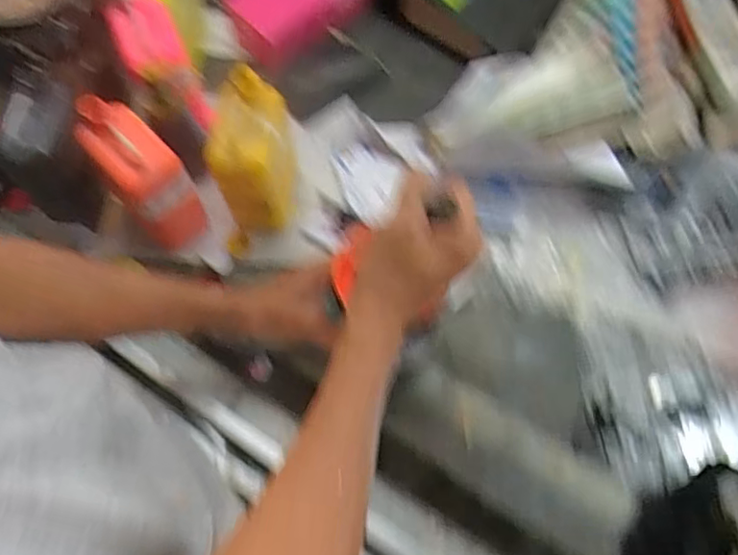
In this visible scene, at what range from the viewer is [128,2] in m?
0.567

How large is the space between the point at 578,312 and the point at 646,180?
6.25 inches

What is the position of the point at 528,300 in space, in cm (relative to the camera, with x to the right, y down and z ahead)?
(17.0, 2.5, 60.4)

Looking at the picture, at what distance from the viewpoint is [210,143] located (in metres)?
0.545

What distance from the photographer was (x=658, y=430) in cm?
56.4

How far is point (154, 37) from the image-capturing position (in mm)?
578

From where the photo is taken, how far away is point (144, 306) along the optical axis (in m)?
0.483

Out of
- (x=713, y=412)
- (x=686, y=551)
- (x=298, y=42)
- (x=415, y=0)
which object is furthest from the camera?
(x=298, y=42)

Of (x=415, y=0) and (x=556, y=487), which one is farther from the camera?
(x=415, y=0)

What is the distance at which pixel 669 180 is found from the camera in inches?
23.79

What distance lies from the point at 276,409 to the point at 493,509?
9.28 inches

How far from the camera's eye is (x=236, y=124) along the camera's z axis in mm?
544

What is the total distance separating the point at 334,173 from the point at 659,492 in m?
0.484

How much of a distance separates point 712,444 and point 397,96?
1.698 feet

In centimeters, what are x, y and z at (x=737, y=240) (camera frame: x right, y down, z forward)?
(39.2, -3.9, 60.3)

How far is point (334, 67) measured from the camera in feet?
2.321

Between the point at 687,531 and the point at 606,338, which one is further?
the point at 606,338

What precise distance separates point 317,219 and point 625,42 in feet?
1.309

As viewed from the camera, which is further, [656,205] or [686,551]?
[656,205]

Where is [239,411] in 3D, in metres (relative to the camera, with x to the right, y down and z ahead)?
(-0.131, 0.135, 0.572)

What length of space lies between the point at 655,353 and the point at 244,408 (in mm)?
430

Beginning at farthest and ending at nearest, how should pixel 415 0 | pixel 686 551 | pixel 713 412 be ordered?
pixel 415 0 > pixel 713 412 > pixel 686 551

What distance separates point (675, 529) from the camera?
51.7 cm
